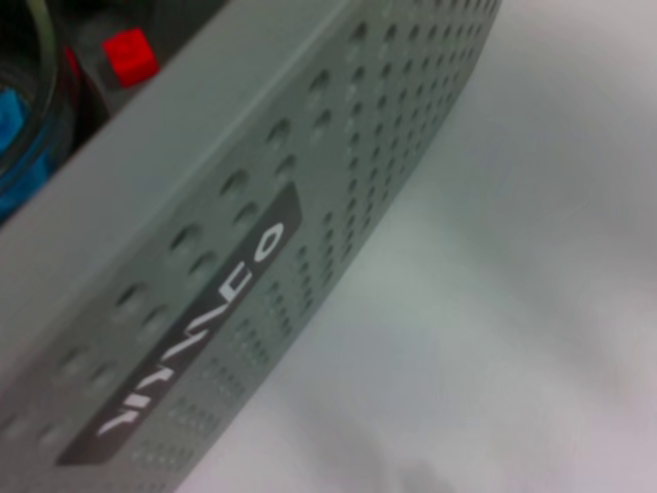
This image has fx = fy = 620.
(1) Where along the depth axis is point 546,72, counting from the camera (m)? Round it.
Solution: Looks like 0.26m.
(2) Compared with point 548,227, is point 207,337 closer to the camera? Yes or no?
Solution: Yes.
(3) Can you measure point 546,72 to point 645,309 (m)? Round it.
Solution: The distance is about 0.10m.
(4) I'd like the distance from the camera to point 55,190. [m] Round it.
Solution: Depth: 0.06m.
